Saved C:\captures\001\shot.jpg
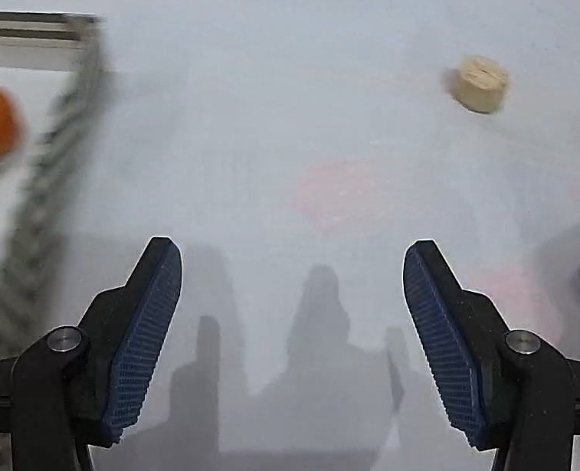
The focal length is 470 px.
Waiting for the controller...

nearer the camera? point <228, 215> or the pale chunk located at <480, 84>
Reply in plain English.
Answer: Point <228, 215> is nearer the lens.
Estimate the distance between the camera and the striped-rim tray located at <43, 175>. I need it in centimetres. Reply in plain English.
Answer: Maybe 15.2 cm.
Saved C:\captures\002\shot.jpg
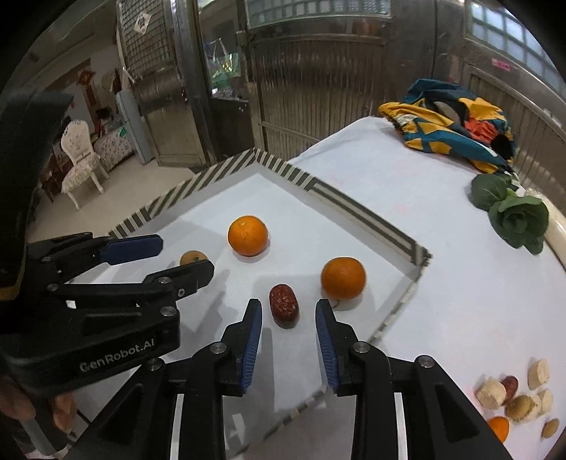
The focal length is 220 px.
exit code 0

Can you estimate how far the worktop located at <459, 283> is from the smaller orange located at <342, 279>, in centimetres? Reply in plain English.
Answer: 12.8 cm or so.
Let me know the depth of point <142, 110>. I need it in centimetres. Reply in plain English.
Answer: It's 154.4 cm away.
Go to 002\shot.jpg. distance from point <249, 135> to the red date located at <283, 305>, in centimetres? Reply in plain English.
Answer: Around 143.7 cm, point to point.
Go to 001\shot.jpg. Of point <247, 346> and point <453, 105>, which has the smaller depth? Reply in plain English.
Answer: Point <247, 346> is in front.
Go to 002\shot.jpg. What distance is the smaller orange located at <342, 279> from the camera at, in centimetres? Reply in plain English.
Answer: Roughly 13.7 cm from the viewpoint.
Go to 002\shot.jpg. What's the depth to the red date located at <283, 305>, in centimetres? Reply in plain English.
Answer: 14.3 cm or so.
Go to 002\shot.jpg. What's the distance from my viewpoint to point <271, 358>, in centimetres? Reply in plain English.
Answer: 13.5 cm or so.
